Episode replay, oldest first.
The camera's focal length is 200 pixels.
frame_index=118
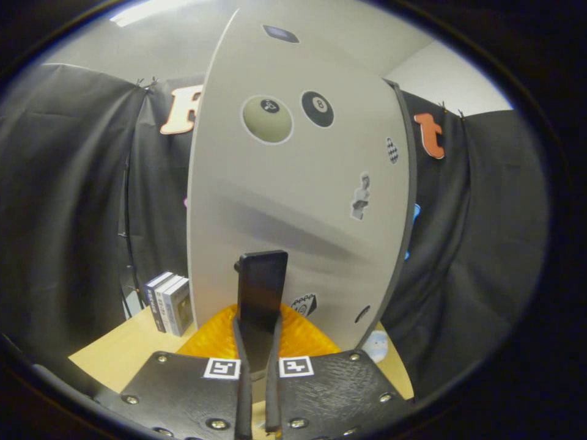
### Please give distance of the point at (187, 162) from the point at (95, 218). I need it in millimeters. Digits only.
497

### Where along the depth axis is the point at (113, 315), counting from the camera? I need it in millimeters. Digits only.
569

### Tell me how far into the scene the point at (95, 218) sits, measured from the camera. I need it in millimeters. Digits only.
520

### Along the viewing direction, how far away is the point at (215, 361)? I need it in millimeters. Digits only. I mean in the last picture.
61

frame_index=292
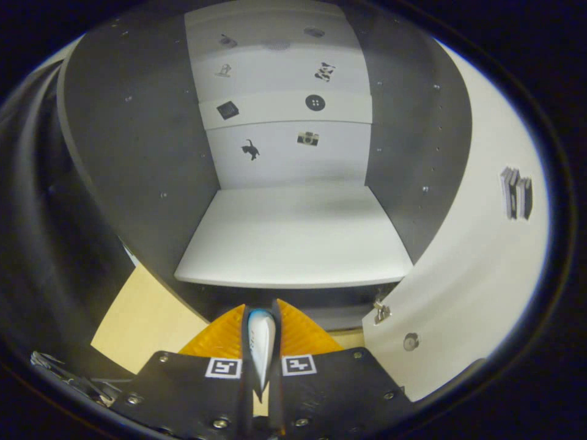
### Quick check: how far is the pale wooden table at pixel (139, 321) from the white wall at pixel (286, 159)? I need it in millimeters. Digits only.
711

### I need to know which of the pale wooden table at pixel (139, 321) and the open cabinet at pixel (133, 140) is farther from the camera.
pale wooden table

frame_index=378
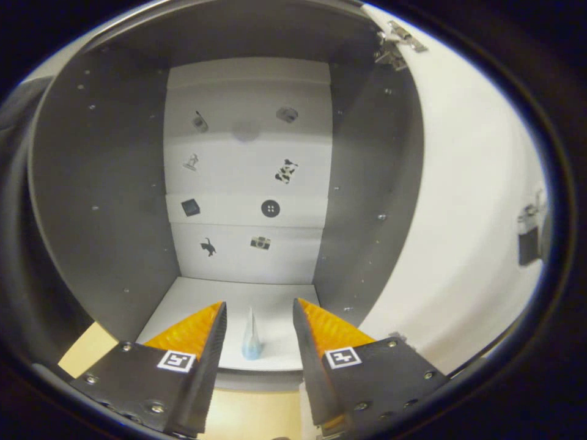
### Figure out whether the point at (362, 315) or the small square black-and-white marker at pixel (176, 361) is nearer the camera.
small square black-and-white marker at pixel (176, 361)

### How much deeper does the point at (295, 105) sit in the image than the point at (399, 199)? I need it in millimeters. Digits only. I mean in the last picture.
173

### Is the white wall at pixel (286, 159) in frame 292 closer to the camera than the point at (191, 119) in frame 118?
Yes.

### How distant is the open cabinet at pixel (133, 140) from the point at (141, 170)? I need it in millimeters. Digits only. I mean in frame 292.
45

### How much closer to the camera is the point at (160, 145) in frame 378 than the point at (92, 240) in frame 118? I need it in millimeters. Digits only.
184

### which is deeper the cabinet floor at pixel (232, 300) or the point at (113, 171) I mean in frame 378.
cabinet floor at pixel (232, 300)

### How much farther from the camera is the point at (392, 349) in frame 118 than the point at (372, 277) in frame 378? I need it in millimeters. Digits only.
434

